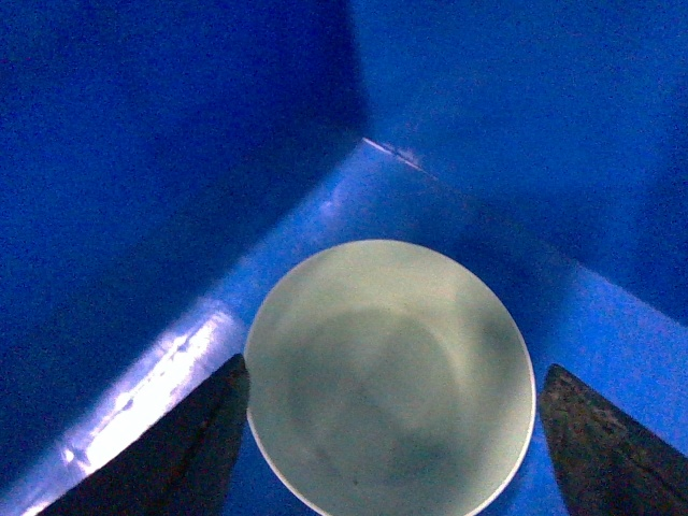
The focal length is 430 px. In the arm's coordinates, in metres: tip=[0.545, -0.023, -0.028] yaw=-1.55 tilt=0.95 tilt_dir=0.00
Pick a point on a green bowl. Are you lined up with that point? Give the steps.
Green bowl: at (389, 376)
Going straight down, the gripper lands at: (363, 417)
Gap right in the image ≈ 0.014 m
Gap up in the image ≈ 0.020 m
Image right, in the arm's axes = (cos(yaw), sin(yaw)) = (cos(-1.55), sin(-1.55)) = (0.021, -1.000)
Image up, in the arm's axes = (-sin(yaw), cos(yaw)) = (1.000, 0.021)
Move = gap right · image right + gap up · image up = 0.014 · (0.021, -1.000) + 0.020 · (1.000, 0.021) = (0.020, -0.014) m
Target = tip + move = (0.545, -0.023) + (0.020, -0.014) = (0.565, -0.037) m
Distance to move = √(0.020² + (-0.014)²) = 0.024 m
Lined up (within 0.02 m)? 0.024 ≥ 0.02, so no
